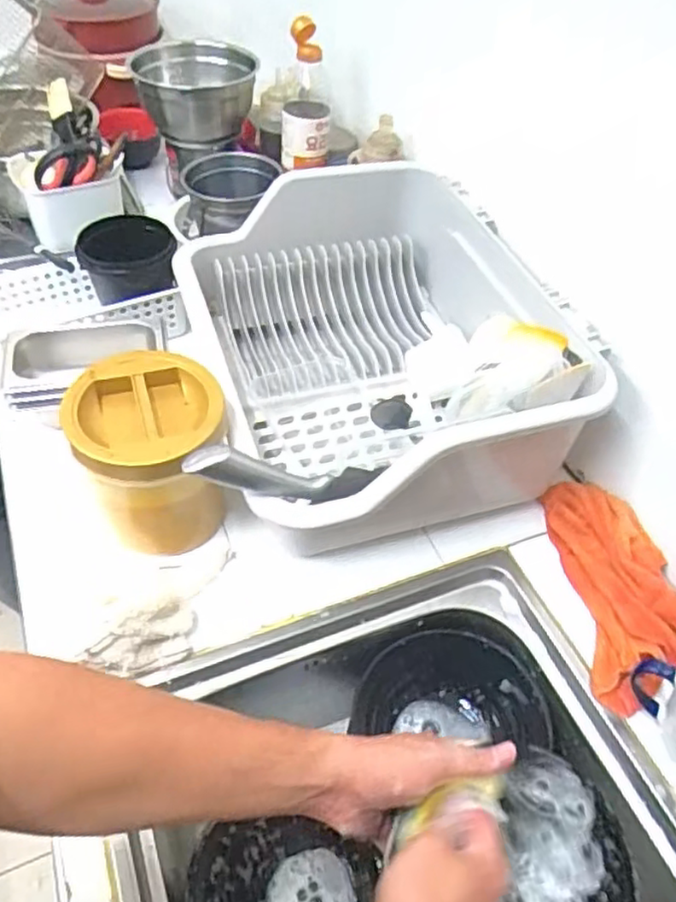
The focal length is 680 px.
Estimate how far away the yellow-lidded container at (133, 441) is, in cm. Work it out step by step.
Opposite edges: (150, 350), (150, 555)
Physical span: about 19.6 cm
Apparent span = 555 - 350 = 205 px
Distance = focal length * physical span / apparent span = 680 * 19.6 / 205 = 65.0 cm
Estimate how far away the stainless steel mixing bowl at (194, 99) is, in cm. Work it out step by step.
Opposite edges: (129, 66), (258, 66)
Physical span: about 19.2 cm
Apparent span = 258 - 129 = 129 px
Distance = focal length * physical span / apparent span = 680 * 19.2 / 129 = 101.2 cm
